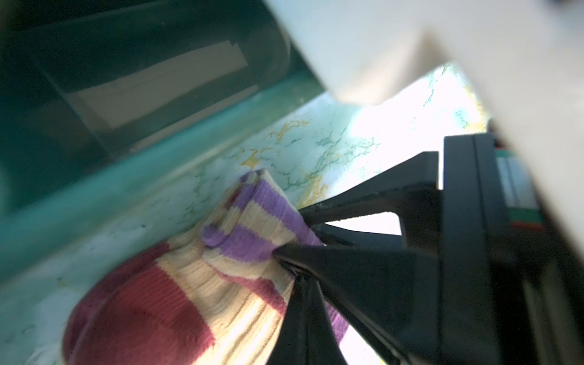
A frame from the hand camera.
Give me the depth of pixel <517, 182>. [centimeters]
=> About 5.7 cm from the camera.
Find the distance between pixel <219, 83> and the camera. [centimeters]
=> 10.8 cm or so.
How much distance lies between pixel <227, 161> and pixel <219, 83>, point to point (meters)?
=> roughly 0.038 m
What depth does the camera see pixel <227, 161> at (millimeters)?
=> Close to 111 mm.
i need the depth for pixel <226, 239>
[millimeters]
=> Estimated at 86 mm.
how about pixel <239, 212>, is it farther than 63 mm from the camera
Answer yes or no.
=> Yes
